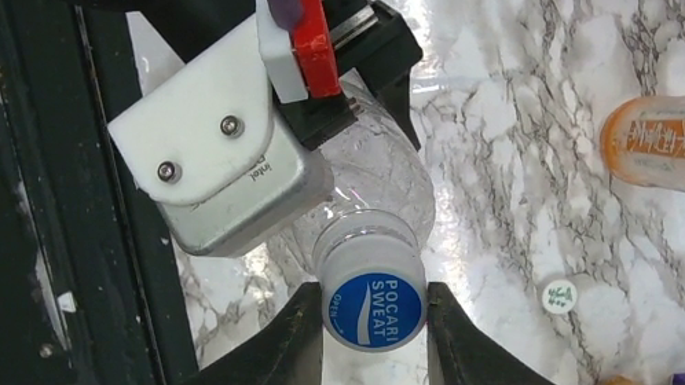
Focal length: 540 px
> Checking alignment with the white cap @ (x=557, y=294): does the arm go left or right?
Right.
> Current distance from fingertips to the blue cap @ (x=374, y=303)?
About 0.3 inches.
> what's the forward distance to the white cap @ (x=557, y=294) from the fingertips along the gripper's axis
About 5.9 inches.
